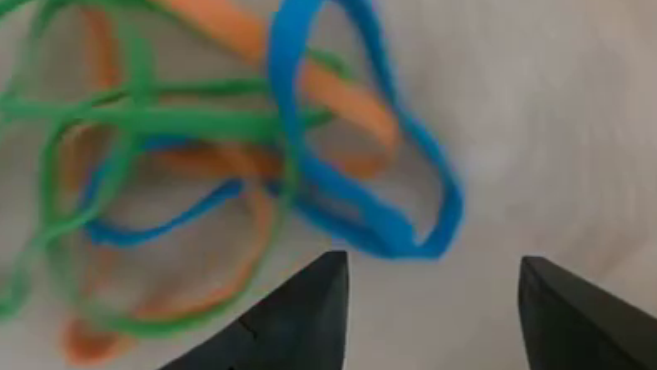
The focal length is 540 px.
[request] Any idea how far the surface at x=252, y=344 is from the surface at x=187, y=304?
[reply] roughly 0.067 m
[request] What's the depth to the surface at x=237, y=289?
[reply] roughly 0.131 m
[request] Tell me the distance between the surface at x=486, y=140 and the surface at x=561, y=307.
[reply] roughly 0.062 m
